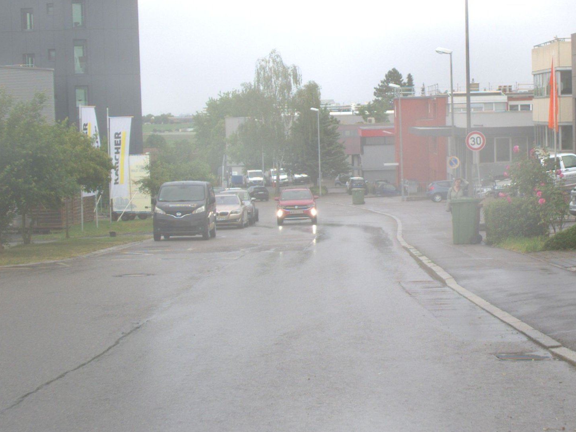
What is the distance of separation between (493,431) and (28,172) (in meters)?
23.6

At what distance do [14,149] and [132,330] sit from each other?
55.2ft

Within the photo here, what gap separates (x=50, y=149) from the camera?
30692 mm

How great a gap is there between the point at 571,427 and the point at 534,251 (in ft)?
58.5

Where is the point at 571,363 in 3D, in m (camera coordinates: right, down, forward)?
(2.42, 1.25, 11.64)

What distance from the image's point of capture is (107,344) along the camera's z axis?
1336cm

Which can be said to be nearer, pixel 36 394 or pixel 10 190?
pixel 36 394

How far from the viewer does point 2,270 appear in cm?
2616

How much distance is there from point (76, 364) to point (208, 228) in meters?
29.6

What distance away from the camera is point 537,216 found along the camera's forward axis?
3017 cm

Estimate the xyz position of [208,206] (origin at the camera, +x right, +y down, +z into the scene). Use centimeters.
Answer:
(-241, -28, 4153)

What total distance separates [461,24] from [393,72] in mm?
2503

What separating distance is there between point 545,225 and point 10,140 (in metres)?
12.2

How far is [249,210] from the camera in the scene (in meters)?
55.9

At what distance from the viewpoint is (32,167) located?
30707 mm

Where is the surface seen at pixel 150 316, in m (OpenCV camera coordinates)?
(-1.62, 1.18, 16.10)

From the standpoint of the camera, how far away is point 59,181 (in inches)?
1232

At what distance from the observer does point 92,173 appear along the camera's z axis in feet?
122

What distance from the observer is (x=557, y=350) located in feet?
40.1
